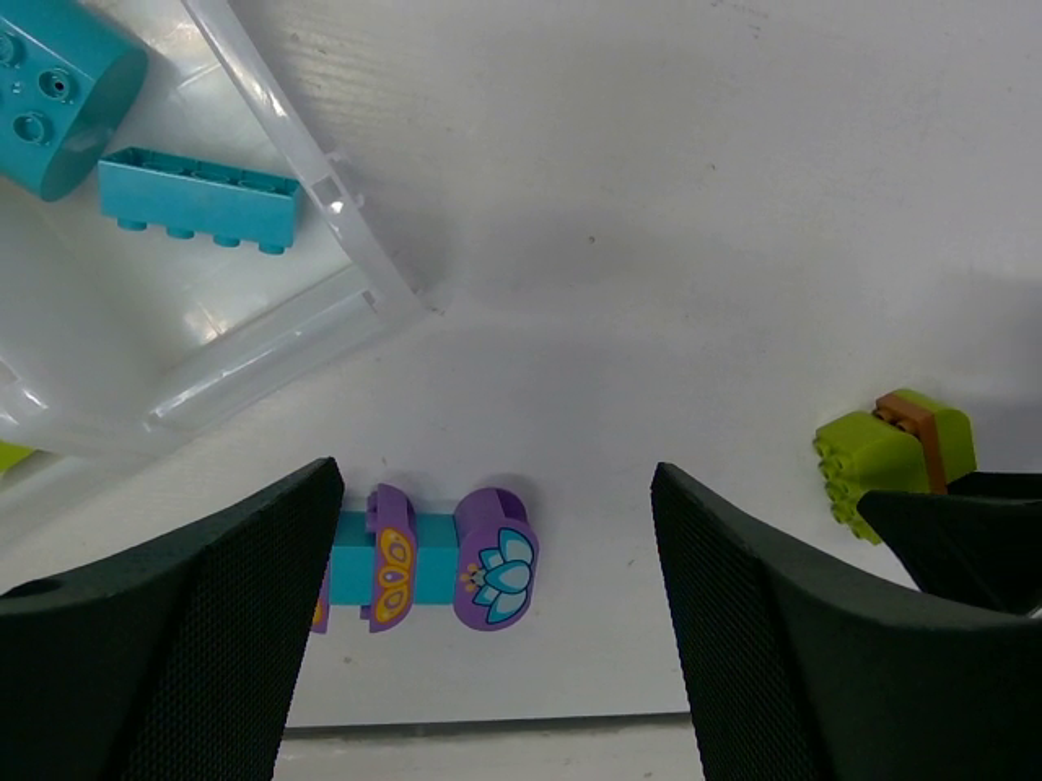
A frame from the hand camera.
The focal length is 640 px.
**Question:** After the turquoise brick @ column 435, row 529 and the lime green studded brick @ column 866, row 456 trade places, the lime green studded brick @ column 866, row 456 ends up on which side of where it started in the image, left or right?
**Answer:** Left.

**Question:** A tray lid slides in from the camera's right side. Which is hidden first: the lime green studded brick @ column 866, row 456 or the turquoise brick @ column 435, row 529?
**Answer:** The lime green studded brick.

